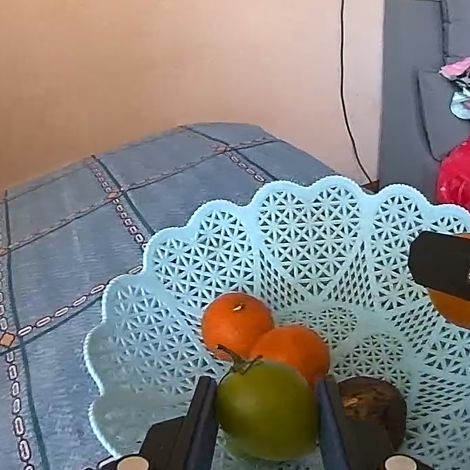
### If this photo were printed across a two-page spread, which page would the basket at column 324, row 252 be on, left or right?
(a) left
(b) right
(b) right

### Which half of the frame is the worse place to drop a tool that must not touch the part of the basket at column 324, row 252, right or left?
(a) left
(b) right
(b) right

